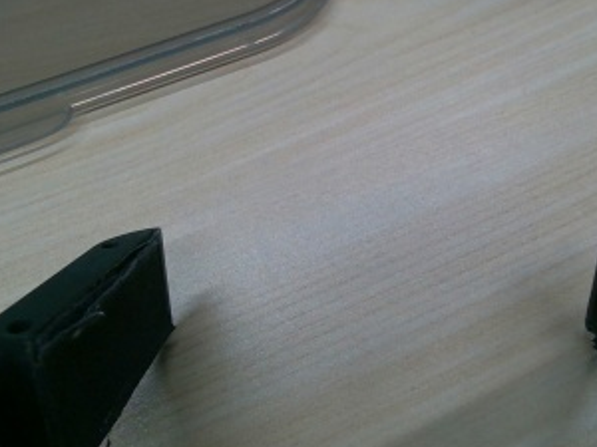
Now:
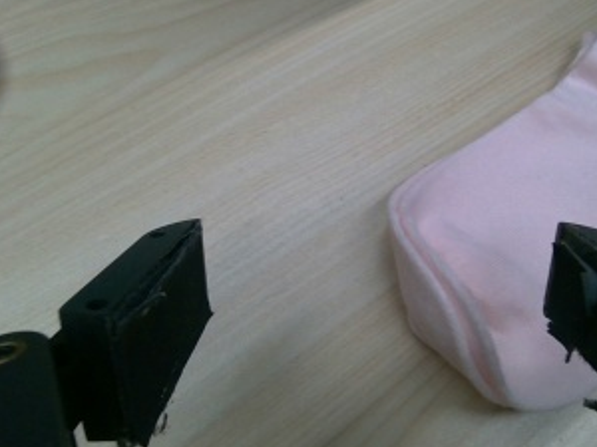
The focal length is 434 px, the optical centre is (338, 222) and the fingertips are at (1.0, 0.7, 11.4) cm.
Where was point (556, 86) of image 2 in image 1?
out of view
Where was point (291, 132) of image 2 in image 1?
out of view
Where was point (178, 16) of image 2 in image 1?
out of view
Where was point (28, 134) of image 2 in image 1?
[367, 45]
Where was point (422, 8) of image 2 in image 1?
out of view
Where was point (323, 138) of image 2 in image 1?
out of view
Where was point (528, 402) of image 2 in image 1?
out of view
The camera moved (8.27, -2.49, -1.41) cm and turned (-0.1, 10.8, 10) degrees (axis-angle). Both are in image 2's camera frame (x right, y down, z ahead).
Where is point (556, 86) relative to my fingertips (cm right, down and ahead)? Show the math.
Same point in image 1: out of view, so can't triangulate
Depth by eye ≈ 18.1 cm
Right of the camera ≈ 9.2 cm
Down from the camera ≈ -5.8 cm
Offset = (right, down, depth) − fingertips = (9.2, -5.8, 18.1) − (1.0, 0.7, 11.4) = (8.2, -6.5, 6.7) cm
Would closing now pinch that exact spot? no
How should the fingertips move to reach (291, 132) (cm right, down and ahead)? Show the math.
Same point in image 1: out of view, so can't triangulate
Depth by eye ≈ 16.1 cm
Right of the camera = (x − centre x) × depth ÷ focal length = (291 − 338) × 16.1 ÷ 434 = -1.7 cm
Down from the camera = (y − centre y) × depth ÷ focal length = (132 − 222) × 16.1 ÷ 434 = -3.3 cm
Offset = (right, down, depth) − fingertips = (-1.7, -3.3, 16.1) − (1.0, 0.7, 11.4) = (-2.7, -4.0, 4.7) cm
Would closing now pinch that exact spot? no
